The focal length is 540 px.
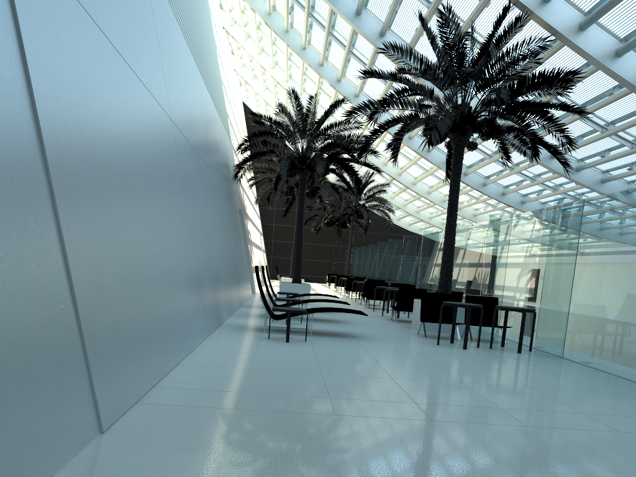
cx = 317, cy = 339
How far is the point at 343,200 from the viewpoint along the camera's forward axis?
103 feet

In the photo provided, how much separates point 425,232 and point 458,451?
47.0 ft

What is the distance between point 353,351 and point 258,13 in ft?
64.7

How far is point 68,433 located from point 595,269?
802 centimetres

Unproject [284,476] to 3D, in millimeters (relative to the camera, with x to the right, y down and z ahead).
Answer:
(-194, 787, 3101)

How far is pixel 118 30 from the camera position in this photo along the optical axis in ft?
18.5

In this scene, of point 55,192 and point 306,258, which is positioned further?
point 306,258

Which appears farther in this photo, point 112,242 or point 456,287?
point 456,287

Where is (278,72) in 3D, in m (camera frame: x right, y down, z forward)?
(-2.06, -13.91, 28.22)

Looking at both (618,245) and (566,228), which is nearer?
(618,245)

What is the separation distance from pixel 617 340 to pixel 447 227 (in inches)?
208

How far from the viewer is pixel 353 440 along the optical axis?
12.7 feet

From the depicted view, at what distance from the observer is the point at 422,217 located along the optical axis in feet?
117

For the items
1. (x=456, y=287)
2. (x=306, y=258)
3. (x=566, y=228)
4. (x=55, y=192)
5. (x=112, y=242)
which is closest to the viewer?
(x=55, y=192)

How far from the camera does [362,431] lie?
4083 mm

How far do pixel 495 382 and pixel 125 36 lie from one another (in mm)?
5750

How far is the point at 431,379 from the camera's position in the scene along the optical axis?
20.9ft

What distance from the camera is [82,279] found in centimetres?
362

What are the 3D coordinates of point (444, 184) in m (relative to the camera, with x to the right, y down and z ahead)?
(6.19, -7.59, 26.50)

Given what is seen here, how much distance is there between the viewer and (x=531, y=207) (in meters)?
23.9

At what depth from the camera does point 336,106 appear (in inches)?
657

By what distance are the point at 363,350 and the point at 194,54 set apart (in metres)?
8.79

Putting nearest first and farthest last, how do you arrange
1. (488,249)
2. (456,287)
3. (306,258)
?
(488,249) < (456,287) < (306,258)
